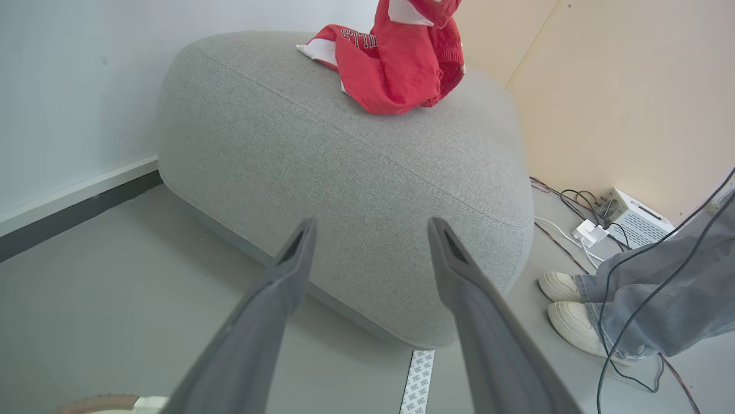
Depth to the white box at <631, 218>, please. Answer in inches. Leave out the unit. Answer: 45.4
Depth to the spot at <385, 259>, please. Answer in inches. Leave out the unit. Answer: 13.5
Depth to the spot at <357, 160>, please. Answer in inches. Leave out the unit. Answer: 12.8
